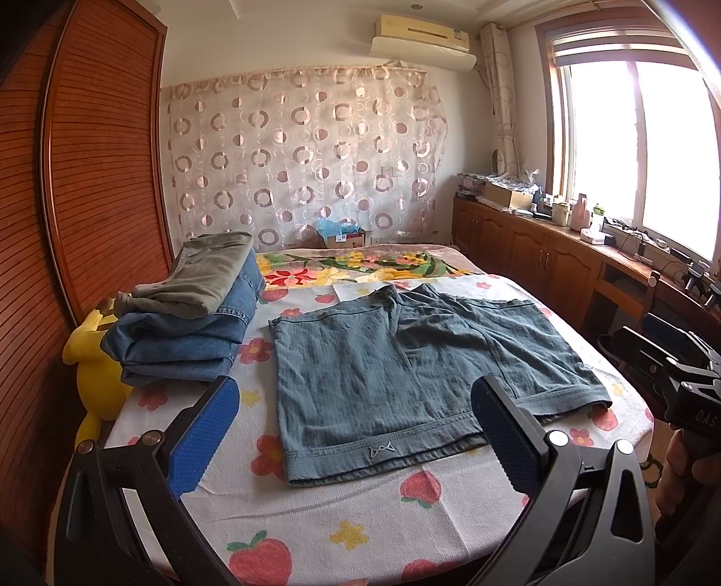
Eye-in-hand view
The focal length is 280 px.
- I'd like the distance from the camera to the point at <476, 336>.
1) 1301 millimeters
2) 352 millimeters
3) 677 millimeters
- 2)
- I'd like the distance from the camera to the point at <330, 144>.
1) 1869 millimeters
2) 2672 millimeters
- 1)
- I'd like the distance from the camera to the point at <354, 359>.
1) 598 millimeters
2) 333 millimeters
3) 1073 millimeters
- 2)
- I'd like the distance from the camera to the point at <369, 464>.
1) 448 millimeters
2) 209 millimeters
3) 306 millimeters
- 2)
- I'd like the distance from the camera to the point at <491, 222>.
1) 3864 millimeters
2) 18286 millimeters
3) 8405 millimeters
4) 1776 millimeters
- 4)
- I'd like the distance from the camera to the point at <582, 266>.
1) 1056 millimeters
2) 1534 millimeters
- 1)
